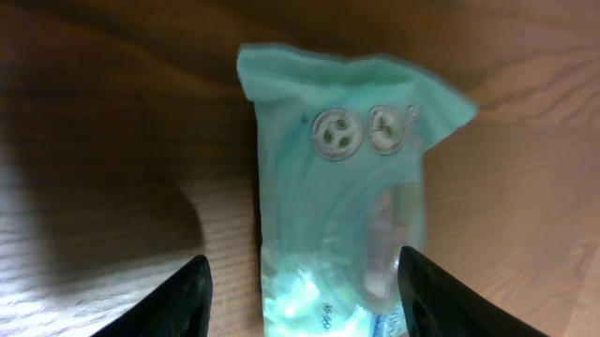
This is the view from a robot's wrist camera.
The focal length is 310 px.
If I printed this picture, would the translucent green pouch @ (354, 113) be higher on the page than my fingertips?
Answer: yes
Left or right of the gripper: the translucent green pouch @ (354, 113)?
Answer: right
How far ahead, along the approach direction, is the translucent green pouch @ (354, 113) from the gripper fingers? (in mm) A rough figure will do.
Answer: 34
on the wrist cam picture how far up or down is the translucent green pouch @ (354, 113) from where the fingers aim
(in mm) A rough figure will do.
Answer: up 44
